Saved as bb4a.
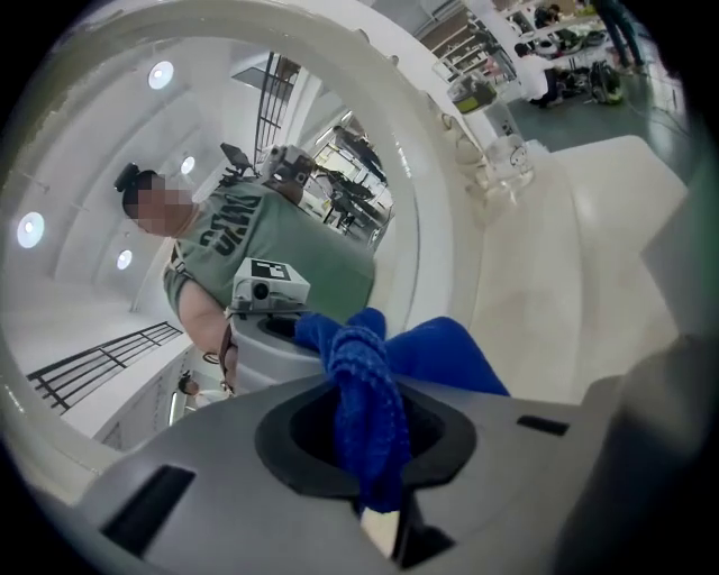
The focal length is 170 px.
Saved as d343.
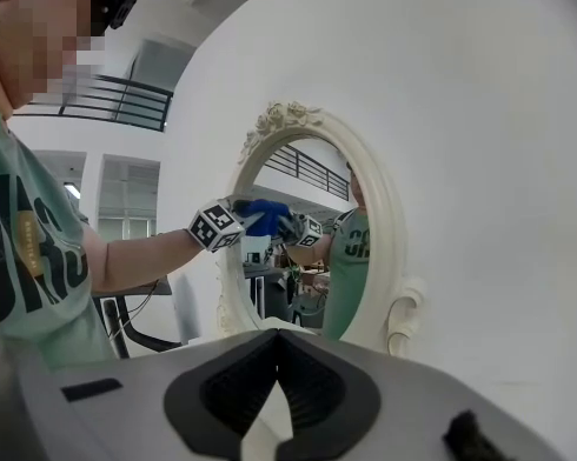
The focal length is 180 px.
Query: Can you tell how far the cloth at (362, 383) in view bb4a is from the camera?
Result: I'd estimate 3.1 in.
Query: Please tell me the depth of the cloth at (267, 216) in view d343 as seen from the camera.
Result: 18.2 in from the camera.
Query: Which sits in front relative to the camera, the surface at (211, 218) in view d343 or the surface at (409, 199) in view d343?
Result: I'd say the surface at (409, 199) in view d343.
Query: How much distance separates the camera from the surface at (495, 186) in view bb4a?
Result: 9.1 in or so.
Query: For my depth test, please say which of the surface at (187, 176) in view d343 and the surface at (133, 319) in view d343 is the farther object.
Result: The more distant is the surface at (187, 176) in view d343.
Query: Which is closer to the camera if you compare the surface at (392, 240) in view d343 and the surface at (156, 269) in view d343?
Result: The closer one is the surface at (392, 240) in view d343.
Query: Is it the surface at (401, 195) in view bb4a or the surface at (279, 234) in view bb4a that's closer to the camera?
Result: Going with the surface at (401, 195) in view bb4a.
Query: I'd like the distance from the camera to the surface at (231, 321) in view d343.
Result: I'd say 21.8 in.
